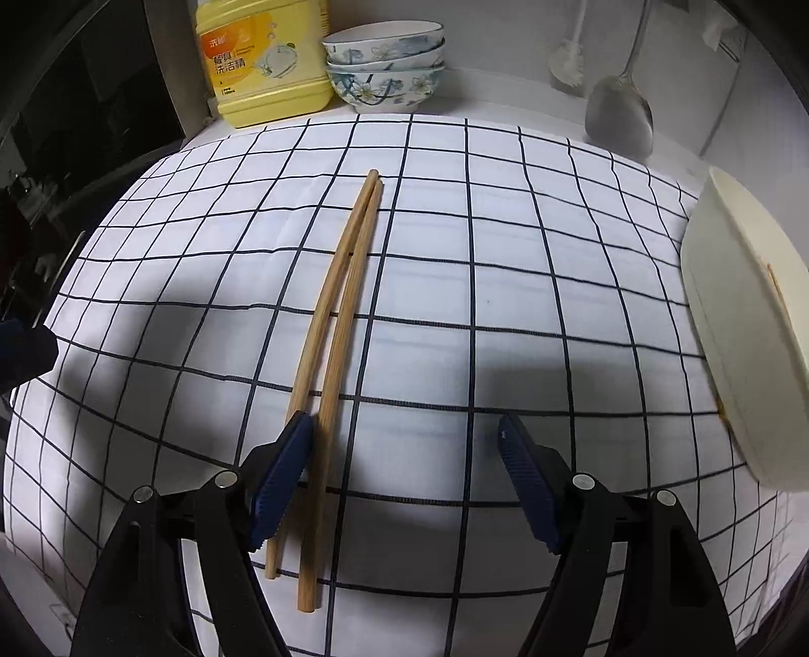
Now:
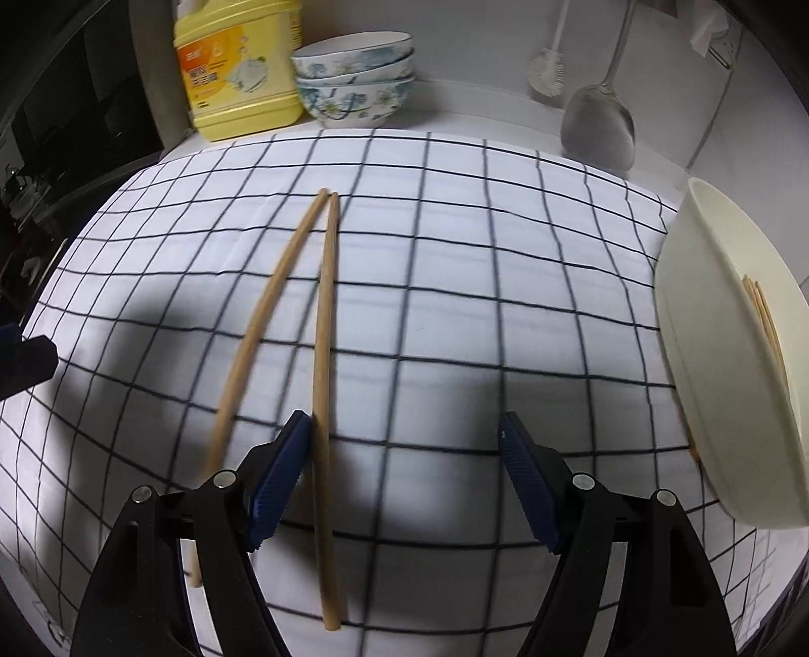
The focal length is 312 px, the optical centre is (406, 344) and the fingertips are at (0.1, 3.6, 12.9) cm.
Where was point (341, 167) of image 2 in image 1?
[385, 149]
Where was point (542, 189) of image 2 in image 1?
[575, 175]
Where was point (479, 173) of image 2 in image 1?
[517, 158]
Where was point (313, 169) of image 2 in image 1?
[356, 151]
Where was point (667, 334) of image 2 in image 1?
[696, 310]
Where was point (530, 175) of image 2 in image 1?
[563, 161]
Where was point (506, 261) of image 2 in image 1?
[554, 240]
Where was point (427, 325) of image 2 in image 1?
[493, 298]
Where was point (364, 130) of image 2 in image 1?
[402, 115]
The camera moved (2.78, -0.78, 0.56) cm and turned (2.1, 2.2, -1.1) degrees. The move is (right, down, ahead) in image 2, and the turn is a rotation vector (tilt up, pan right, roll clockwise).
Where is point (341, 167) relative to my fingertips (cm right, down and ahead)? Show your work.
In image 1: (385, 149)
Lens distortion: too large to triangulate
Depth: about 20.8 cm
Right of the camera: about -5.0 cm
Down from the camera: about -13.7 cm
From the fingertips = (right, down, depth) - fingertips = (-5.0, -13.7, 20.8) - (0.1, 3.6, 12.9) = (-5.1, -17.3, 7.9) cm
Would the fingertips close on that exact spot? no
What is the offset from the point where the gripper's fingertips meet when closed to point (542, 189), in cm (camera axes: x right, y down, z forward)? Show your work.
In image 1: (575, 175)
Lens distortion: too large to triangulate
Depth: about 20.8 cm
Right of the camera: about 10.8 cm
Down from the camera: about -12.3 cm
From the fingertips = (right, down, depth) - fingertips = (10.8, -12.3, 20.8) - (0.1, 3.6, 12.9) = (10.7, -15.9, 7.9) cm
Would the fingertips close on that exact spot? no
